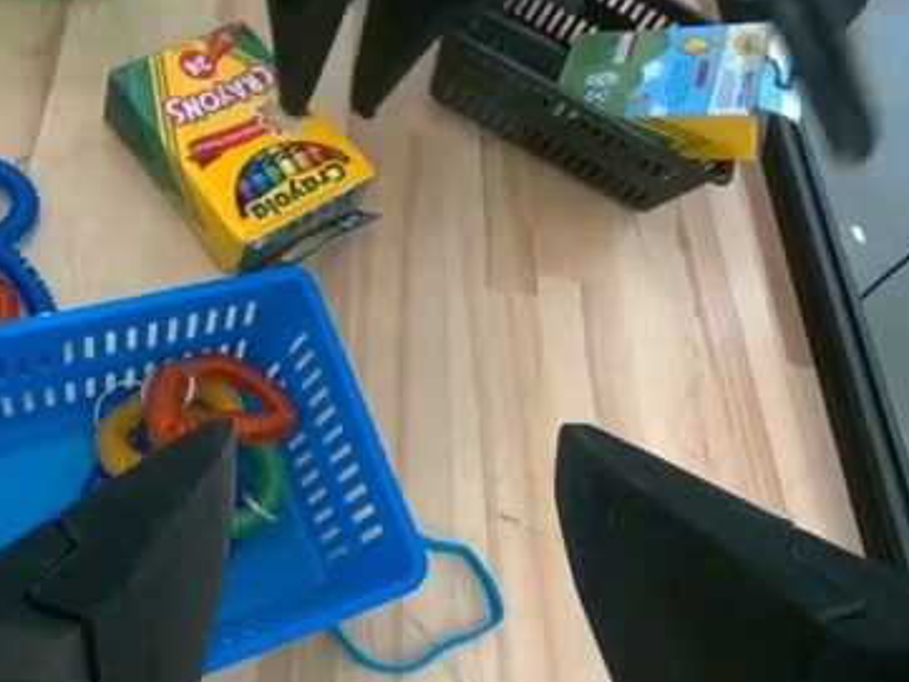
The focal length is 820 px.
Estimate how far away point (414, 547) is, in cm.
24.9
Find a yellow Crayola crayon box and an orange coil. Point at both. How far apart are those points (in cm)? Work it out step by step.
Yellow Crayola crayon box: pixel (260, 179), depth ≈ 32.1 cm
Orange coil: pixel (260, 429), depth ≈ 27.9 cm
Offset in the image plane ≈ 9.2 cm
Depth offset = 32.1 − 27.9 = 4.2 cm
Straight-line distance = √(offset in the image plane² + depth offset²) = √(9.2² + 4.2²) = 10.1 cm
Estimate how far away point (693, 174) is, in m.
0.380
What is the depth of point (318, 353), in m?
0.278
